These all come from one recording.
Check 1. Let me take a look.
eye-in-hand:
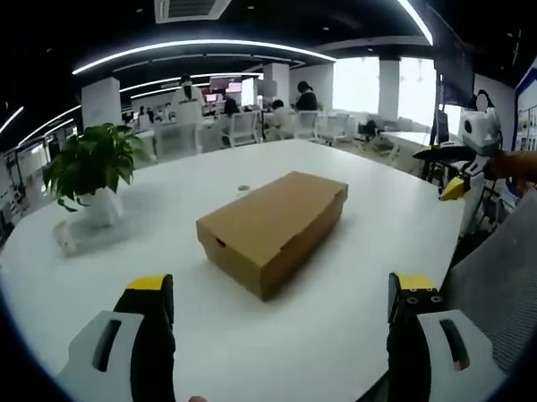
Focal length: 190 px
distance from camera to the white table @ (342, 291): 271 mm
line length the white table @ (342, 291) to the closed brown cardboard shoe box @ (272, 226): 160 mm
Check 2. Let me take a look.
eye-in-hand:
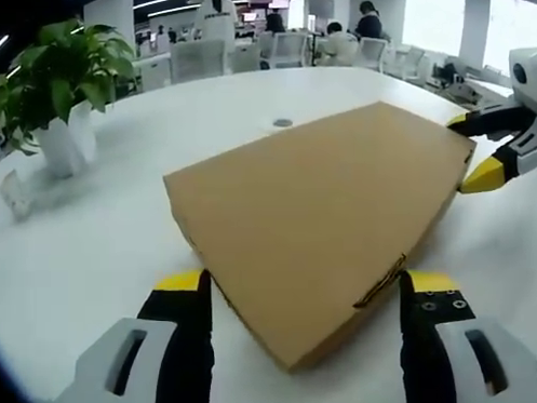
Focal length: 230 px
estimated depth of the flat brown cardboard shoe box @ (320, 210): 131 mm
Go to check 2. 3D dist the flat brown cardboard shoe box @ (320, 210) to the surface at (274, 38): 2696 mm
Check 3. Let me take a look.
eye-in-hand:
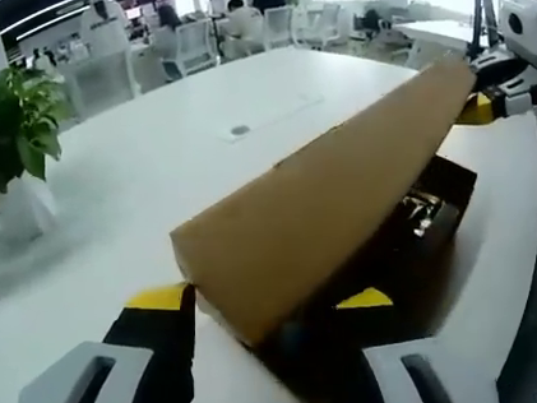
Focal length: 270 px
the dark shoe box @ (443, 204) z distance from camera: 256 mm
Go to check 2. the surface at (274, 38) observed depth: 2116 mm
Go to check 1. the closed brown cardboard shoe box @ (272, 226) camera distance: 291 mm
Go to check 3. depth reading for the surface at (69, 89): 1284 mm
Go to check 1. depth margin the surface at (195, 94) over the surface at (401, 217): 1892 mm
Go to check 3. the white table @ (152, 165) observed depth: 506 mm
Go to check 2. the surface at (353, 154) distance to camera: 174 mm
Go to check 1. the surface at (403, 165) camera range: 1998 mm
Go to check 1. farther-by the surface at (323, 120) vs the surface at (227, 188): 2777 mm
